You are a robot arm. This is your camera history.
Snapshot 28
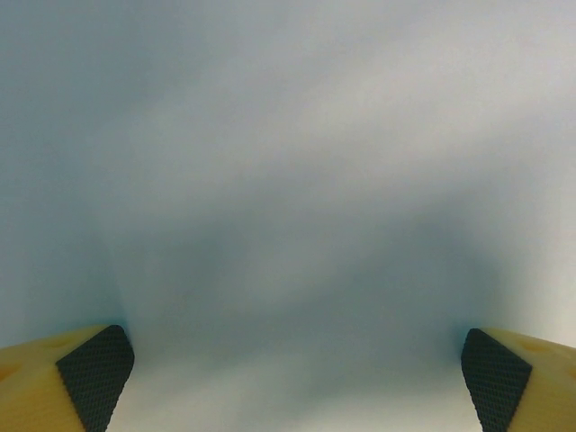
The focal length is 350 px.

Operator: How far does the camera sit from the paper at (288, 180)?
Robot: The paper at (288, 180) has a depth from the camera of 8.9 cm.
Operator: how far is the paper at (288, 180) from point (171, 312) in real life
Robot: The distance separating point (171, 312) and the paper at (288, 180) is roughly 4.6 cm.
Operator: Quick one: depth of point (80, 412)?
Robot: Point (80, 412) lies at roughly 7.4 cm from the camera.
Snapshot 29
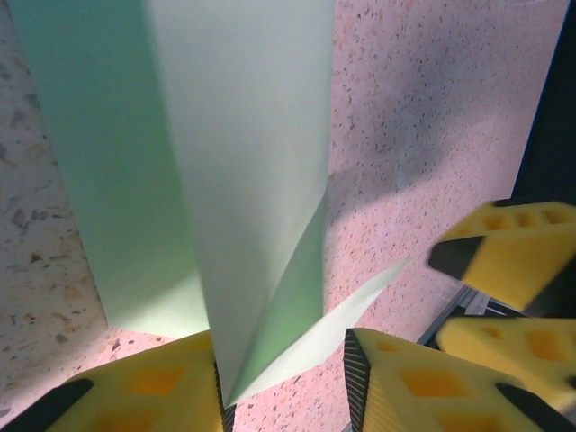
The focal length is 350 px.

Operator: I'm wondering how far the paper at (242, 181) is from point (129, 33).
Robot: The distance separating point (129, 33) and the paper at (242, 181) is roughly 5.1 cm.
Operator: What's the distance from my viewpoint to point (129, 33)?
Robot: From the lens, point (129, 33) is about 7.5 cm away.
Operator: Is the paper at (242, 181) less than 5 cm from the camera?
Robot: no
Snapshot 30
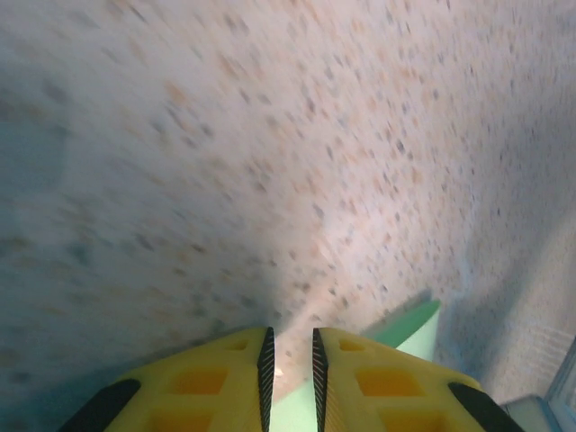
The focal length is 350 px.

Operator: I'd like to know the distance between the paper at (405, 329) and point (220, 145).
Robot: Taking depth into account, the paper at (405, 329) and point (220, 145) are 10.6 cm apart.
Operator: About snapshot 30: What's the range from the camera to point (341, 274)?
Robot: Along the camera's viewing axis, point (341, 274) is 11.2 cm out.
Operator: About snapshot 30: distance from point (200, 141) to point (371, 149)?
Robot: A straight line from point (200, 141) to point (371, 149) would be 5.9 cm long.
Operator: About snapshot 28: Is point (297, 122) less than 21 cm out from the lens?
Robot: yes
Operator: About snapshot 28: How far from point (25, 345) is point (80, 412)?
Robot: The Euclidean distance from point (80, 412) to point (25, 345) measures 1.9 cm.
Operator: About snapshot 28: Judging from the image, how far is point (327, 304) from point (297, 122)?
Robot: A straight line from point (327, 304) to point (297, 122) would be 4.8 cm long.
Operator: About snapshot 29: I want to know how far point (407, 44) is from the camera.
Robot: In camera coordinates, point (407, 44) has a depth of 16.8 cm.
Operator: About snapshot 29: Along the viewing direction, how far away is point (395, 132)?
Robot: The distance from the camera to point (395, 132) is 18.4 cm.
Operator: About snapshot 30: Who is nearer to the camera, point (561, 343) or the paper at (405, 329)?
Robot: Of point (561, 343) and the paper at (405, 329), the lower depth value goes to the paper at (405, 329).
